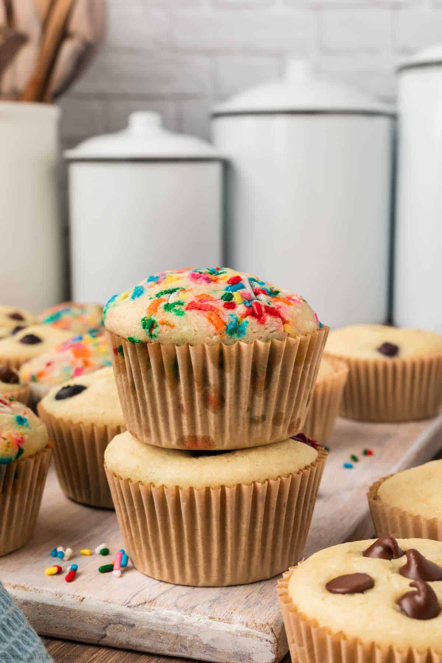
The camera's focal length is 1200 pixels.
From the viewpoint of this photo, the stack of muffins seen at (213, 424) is 405 mm away.
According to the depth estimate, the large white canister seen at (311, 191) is 714 mm from the camera.
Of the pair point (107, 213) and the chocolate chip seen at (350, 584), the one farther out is point (107, 213).
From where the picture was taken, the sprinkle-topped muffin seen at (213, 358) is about 396 mm away.
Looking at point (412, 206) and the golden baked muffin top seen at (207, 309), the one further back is point (412, 206).
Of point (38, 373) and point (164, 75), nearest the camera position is point (38, 373).
